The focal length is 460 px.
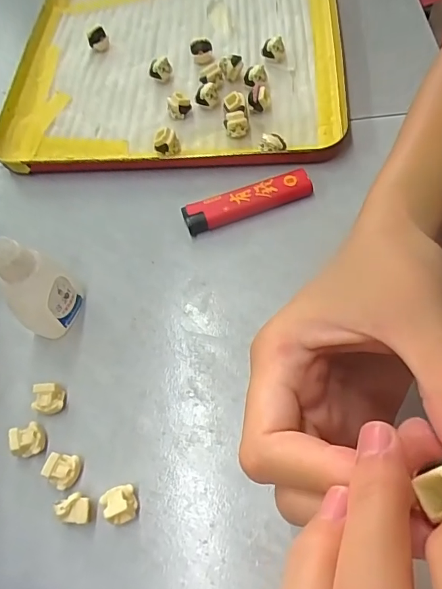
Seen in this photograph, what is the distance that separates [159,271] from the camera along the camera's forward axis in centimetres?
27.0

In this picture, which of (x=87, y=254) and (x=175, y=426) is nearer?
(x=175, y=426)

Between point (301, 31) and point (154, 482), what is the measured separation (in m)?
0.33

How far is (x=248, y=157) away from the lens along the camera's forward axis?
287mm

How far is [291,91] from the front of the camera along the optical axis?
320 mm

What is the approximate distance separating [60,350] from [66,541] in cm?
9.4

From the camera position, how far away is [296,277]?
0.848ft

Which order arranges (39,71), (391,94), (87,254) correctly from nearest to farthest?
(87,254) → (391,94) → (39,71)

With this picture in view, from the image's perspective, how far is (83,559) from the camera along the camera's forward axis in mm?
200

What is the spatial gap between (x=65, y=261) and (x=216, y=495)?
161 mm

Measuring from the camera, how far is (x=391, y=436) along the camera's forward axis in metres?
0.12

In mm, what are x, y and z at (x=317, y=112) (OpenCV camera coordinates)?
(65, -123, 311)

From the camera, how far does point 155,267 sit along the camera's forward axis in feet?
0.89

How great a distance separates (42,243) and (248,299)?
0.446 ft

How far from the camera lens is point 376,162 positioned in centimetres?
28.8

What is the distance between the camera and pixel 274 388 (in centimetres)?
14.7

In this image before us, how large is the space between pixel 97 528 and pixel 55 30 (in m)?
0.38

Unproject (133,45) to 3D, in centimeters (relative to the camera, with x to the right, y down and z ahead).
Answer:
(-7.0, -19.7, 36.3)

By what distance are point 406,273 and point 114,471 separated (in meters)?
0.16

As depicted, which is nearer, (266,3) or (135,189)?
(135,189)

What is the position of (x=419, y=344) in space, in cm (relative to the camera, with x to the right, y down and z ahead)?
(5.8, 1.5, 13.4)

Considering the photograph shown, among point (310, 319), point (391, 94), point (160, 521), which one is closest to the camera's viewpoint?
point (310, 319)

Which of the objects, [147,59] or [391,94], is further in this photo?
[147,59]
